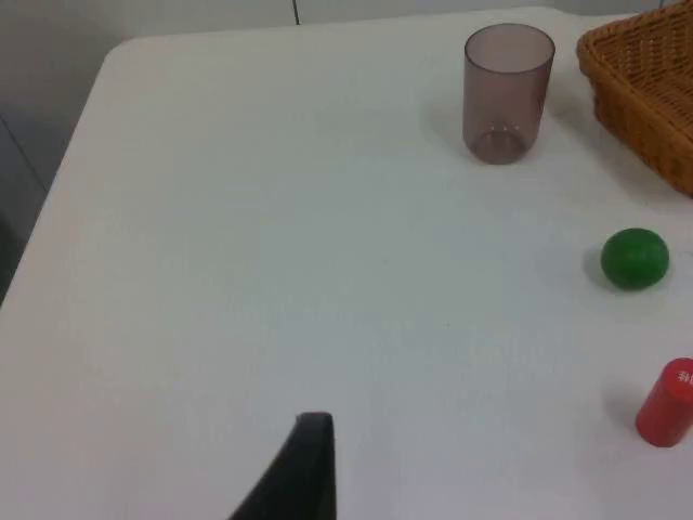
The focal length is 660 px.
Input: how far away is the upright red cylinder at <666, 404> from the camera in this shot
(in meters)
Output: around 0.368 meters
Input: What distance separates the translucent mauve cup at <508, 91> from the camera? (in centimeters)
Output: around 51.5 centimeters
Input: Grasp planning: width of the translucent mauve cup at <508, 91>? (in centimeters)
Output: around 6.4 centimeters
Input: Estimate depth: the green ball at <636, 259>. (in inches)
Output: around 17.8 inches
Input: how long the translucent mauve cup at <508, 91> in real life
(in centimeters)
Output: around 11.3 centimeters
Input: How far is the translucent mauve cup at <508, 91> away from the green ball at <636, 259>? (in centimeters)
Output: around 16.1 centimeters
